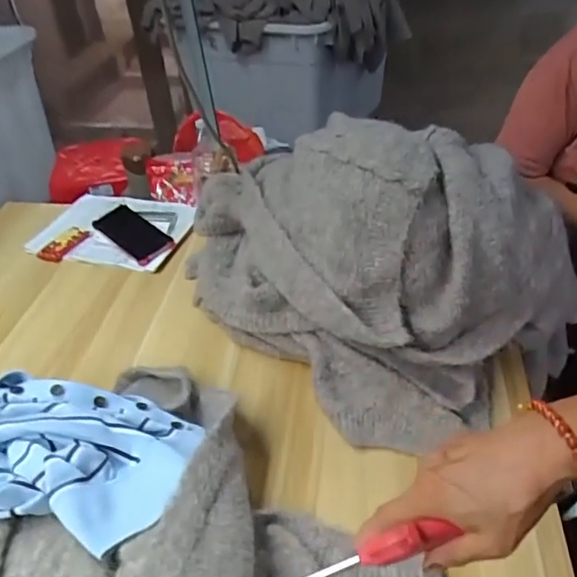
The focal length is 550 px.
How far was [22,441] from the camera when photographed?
0.565 metres

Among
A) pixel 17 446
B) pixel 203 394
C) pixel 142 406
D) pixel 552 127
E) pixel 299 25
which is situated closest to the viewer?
pixel 17 446

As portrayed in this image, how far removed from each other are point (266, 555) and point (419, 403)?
25.2 cm

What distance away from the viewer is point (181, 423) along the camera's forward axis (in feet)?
2.118

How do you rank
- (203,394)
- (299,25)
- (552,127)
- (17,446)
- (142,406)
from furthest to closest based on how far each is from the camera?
(299,25) > (552,127) > (203,394) > (142,406) > (17,446)

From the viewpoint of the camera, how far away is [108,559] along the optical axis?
1.577 feet

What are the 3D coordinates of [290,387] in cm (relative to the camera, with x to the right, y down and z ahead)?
(0.3, 14.4, 80.7)

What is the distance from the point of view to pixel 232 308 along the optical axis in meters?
0.783

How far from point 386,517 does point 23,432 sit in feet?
1.248

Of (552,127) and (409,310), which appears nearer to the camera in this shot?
(409,310)

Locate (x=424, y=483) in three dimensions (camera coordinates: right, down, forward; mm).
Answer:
(93, 134, 381)

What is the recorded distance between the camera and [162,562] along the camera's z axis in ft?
1.491

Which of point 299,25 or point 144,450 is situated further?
point 299,25

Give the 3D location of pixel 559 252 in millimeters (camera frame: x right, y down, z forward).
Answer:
(371, -50, 759)

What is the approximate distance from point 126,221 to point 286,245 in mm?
423

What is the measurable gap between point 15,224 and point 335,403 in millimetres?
829

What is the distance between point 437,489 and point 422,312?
12.92 inches

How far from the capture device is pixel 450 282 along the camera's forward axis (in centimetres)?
67.7

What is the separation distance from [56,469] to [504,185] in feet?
2.007

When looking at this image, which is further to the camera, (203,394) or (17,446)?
(203,394)

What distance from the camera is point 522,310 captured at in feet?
2.324

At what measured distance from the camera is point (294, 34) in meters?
1.775

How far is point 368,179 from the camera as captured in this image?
2.197ft
